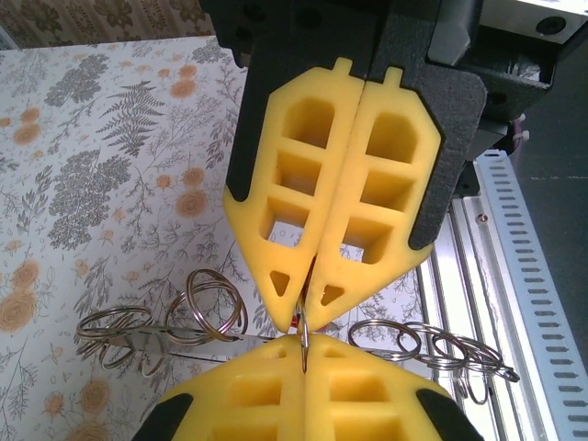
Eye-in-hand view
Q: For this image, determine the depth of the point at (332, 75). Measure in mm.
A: Roughly 79 millimeters from the viewpoint.
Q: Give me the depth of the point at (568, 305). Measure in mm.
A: Close to 340 millimeters.
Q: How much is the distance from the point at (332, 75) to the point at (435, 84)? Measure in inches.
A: About 0.9 inches, straight-line.
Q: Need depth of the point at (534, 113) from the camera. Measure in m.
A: That's 0.463 meters.
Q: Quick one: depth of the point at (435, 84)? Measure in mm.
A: Roughly 77 millimeters.
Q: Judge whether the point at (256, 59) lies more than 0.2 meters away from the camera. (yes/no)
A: no
